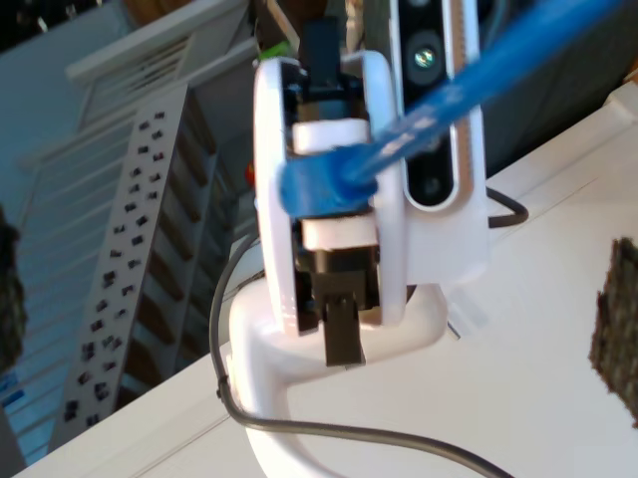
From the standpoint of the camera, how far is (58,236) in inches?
103.20

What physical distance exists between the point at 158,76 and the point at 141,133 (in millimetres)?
258

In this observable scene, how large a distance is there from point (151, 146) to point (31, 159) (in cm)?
53.6

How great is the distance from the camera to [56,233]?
262.2 cm

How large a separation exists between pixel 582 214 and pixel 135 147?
1890 millimetres

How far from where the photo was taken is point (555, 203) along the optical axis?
138.6 centimetres

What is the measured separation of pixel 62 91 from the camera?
2669 millimetres

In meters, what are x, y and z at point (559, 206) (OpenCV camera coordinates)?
(0.529, -0.069, 1.385)

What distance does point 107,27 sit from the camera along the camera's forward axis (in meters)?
2.621

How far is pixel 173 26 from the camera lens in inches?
97.35

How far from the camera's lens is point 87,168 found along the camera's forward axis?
2.640 metres

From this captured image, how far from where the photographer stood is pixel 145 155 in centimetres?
259.6

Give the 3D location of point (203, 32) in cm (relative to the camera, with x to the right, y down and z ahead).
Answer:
(-50.7, -84.9, 253.1)

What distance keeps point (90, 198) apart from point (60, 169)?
0.589 ft

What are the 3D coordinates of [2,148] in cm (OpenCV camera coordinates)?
(-142.5, -38.8, 269.2)

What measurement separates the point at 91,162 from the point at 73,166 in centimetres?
7.8

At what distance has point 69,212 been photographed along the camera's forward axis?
2629 millimetres

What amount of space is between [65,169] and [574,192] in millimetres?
2109
